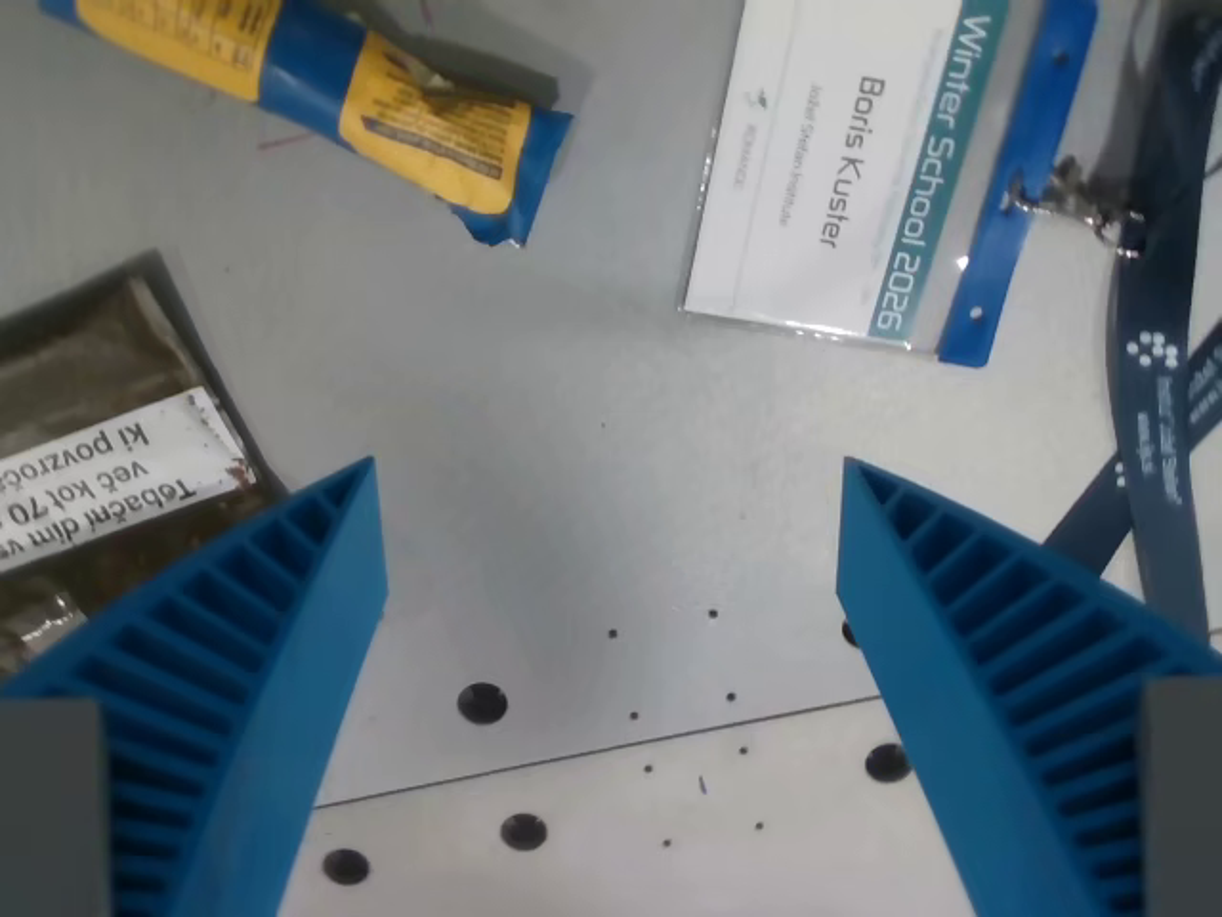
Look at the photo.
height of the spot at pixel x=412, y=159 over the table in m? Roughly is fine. 0.03 m.
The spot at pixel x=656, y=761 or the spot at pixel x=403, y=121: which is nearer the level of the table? The spot at pixel x=656, y=761.
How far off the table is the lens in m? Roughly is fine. 0.35 m.
